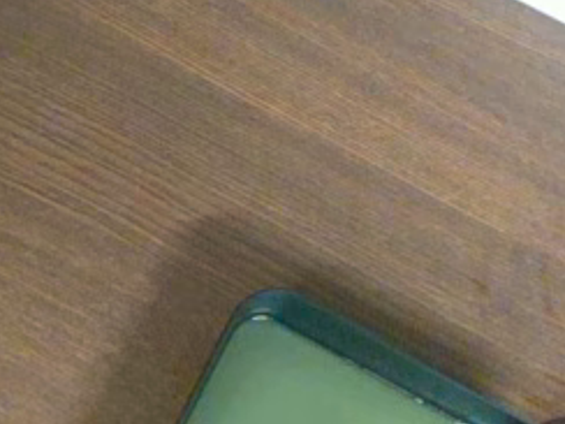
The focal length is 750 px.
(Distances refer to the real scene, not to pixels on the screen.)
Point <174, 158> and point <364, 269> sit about 12 centimeters from each other.
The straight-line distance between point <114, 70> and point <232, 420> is 20 centimeters.
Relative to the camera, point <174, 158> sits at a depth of 41 centimeters.
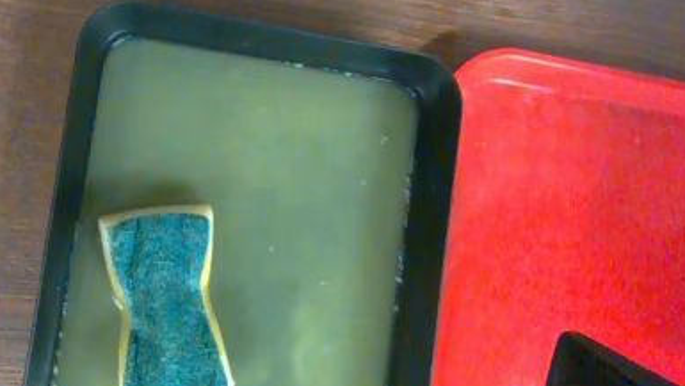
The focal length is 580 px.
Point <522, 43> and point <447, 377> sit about 20 centimeters from each other.
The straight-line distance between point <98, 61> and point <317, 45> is 11 centimeters.
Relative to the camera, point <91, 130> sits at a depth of 28 centimeters.
